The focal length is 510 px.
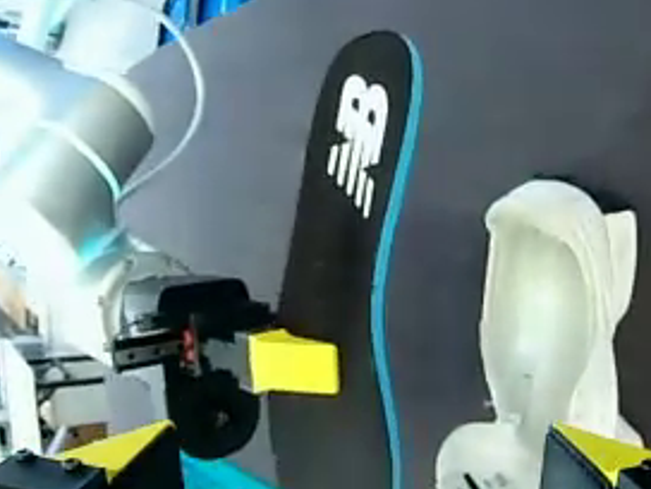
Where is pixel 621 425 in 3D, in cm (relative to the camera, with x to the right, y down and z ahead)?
(20.9, 13.1, 30.2)

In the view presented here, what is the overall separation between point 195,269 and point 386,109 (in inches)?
22.28

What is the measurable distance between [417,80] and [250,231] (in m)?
0.459

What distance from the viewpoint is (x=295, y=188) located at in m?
0.566

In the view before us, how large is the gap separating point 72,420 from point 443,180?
256.7cm

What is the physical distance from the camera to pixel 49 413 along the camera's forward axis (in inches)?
87.46

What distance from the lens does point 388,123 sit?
0.191 m

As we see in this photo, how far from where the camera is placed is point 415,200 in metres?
0.453

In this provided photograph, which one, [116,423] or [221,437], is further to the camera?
[116,423]

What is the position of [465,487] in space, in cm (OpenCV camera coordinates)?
(7.1, 12.7, 23.5)

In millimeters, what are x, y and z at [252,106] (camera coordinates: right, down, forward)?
(-96, -177, 633)

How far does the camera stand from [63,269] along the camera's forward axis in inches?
14.96

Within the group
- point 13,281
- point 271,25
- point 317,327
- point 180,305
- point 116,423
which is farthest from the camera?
point 13,281

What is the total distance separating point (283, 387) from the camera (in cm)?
22.0

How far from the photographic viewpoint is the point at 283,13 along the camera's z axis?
604 mm

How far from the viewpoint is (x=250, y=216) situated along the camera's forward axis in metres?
0.623

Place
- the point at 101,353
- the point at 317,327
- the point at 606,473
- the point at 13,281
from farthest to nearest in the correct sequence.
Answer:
the point at 13,281
the point at 101,353
the point at 317,327
the point at 606,473

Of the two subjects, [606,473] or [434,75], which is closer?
[606,473]

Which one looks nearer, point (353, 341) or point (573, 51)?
point (353, 341)

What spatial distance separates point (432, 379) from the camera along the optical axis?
0.432m

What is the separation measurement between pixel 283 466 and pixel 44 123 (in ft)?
1.099

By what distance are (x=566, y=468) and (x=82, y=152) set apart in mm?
404

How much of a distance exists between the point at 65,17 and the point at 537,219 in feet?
15.799
